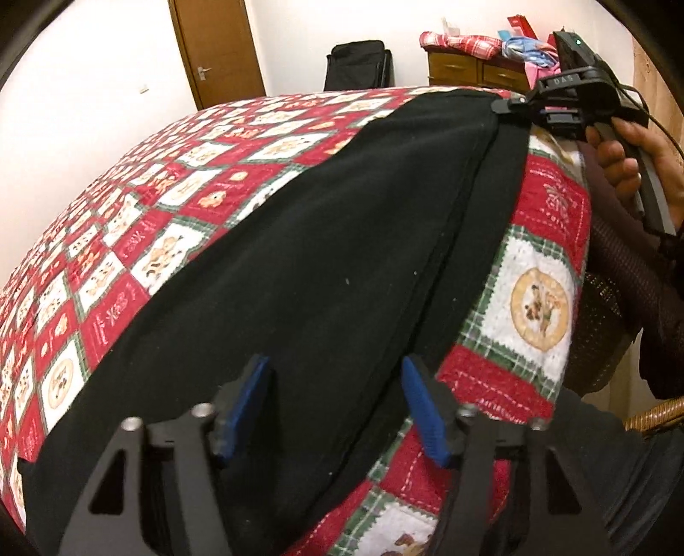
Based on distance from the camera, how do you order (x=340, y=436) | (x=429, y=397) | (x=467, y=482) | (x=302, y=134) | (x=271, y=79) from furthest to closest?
(x=271, y=79) → (x=302, y=134) → (x=340, y=436) → (x=429, y=397) → (x=467, y=482)

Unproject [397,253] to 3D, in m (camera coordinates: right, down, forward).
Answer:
(0.037, -0.022, 0.147)

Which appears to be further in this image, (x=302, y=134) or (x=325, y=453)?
(x=302, y=134)

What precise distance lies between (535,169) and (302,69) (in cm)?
286.0

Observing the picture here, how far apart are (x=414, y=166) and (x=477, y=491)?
19.5cm

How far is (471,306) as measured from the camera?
0.135 metres

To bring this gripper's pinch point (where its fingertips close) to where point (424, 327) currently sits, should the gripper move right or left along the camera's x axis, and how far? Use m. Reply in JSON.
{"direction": "right", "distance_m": 0.048}

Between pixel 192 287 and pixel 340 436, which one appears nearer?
pixel 340 436

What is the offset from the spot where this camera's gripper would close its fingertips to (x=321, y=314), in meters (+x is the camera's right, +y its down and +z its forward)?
(-0.006, -0.023, 0.003)

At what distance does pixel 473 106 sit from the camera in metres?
0.209

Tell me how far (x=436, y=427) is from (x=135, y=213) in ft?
1.446

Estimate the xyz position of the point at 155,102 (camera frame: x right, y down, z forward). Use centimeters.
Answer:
(-156.5, -166.0, 142.7)

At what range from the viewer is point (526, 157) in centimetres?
16.5

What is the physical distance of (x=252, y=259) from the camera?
15.6cm

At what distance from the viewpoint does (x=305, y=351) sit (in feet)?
0.404

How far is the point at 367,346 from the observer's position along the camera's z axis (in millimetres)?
120

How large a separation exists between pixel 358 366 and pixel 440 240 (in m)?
0.090

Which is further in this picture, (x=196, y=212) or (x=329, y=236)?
(x=196, y=212)

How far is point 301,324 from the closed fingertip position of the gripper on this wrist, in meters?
0.024

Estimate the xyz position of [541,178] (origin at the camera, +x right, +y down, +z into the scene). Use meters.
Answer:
(0.173, -0.094, 0.151)

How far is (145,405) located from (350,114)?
426mm

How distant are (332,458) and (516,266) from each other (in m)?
0.152

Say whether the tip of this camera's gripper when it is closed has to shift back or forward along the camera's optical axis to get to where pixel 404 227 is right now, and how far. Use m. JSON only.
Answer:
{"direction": "forward", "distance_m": 0.025}

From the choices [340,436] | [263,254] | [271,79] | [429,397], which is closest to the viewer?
[429,397]

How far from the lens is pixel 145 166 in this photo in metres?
0.477

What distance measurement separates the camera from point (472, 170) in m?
0.168

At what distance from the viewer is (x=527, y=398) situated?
0.357 ft
